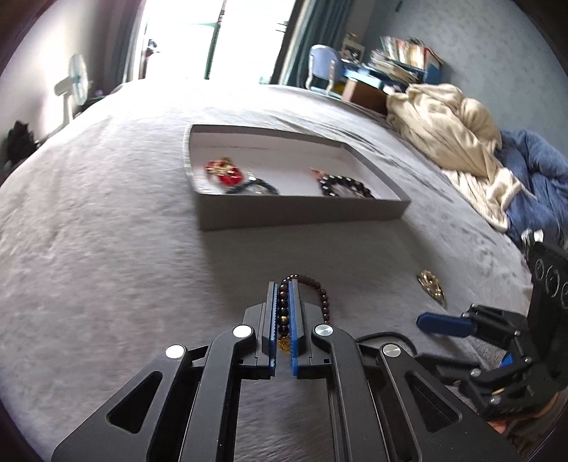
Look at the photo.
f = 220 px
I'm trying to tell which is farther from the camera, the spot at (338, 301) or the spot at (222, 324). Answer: The spot at (338, 301) is farther.
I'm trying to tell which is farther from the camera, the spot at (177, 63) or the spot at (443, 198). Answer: The spot at (177, 63) is farther.
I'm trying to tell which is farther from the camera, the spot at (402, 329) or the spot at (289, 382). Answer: The spot at (402, 329) is farther.
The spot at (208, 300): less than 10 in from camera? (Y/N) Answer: Y
